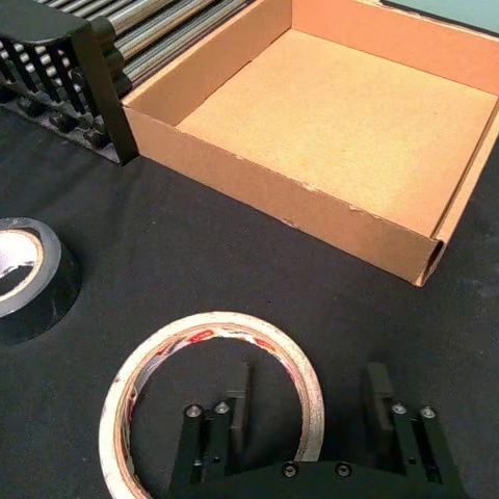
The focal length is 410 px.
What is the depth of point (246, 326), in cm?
19.7
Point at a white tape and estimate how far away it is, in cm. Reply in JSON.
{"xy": [131, 387], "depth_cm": 17.8}
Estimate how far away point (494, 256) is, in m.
0.227
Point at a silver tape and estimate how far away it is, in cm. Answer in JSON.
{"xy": [21, 301], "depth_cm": 18.1}
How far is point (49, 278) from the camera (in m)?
0.188
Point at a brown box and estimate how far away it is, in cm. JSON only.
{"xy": [344, 124], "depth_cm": 28.8}
